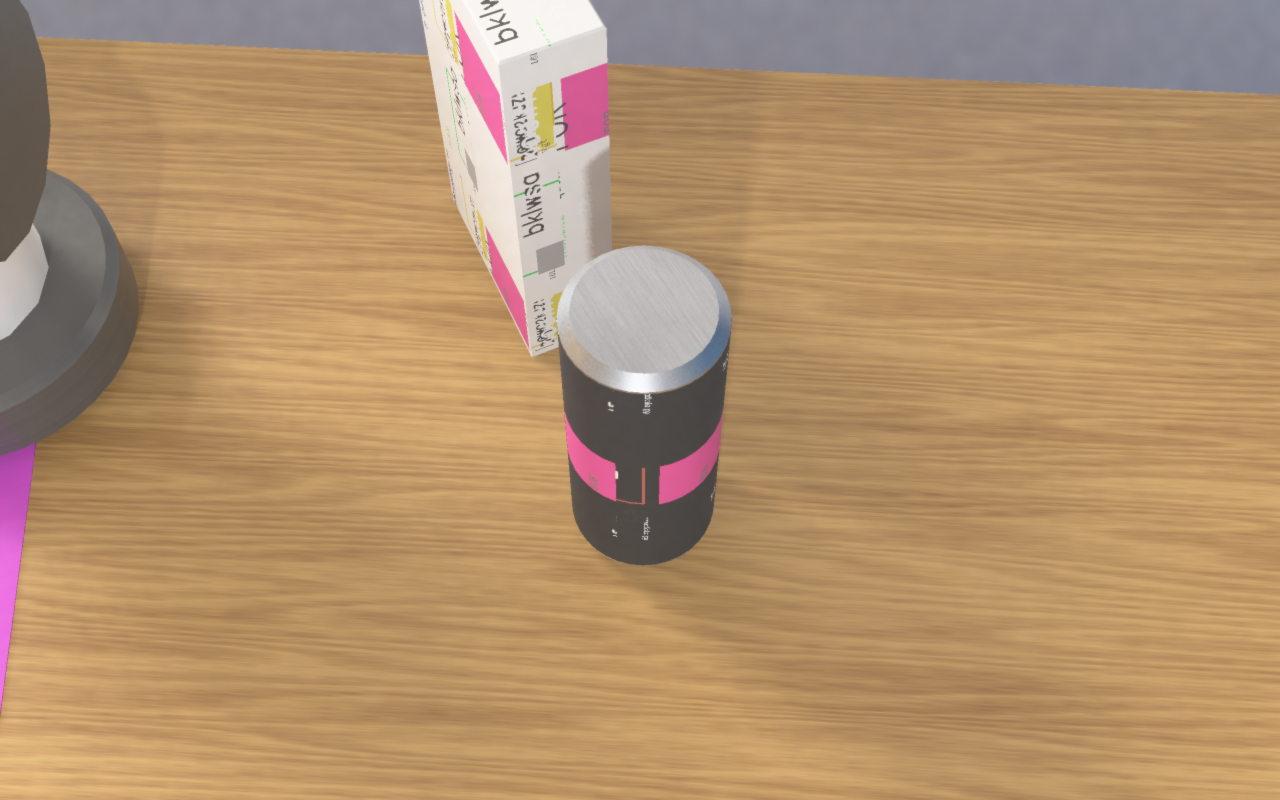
- Checking: how far is the can at 643,400 from my camera right now?
- about 45.2 centimetres
- depth check: the point at 213,224 beyond the box at 526,142? Write 1 for yes and 0 for no.
- 1
- how much farther is the point at 50,65 compared to the point at 495,111
- about 19.3 centimetres
- Work out how far the point at 437,291 is from the camera's viewpoint.
- about 62.3 centimetres
- What's the distance from my viewpoint to the point at 692,518?
- about 53.7 centimetres
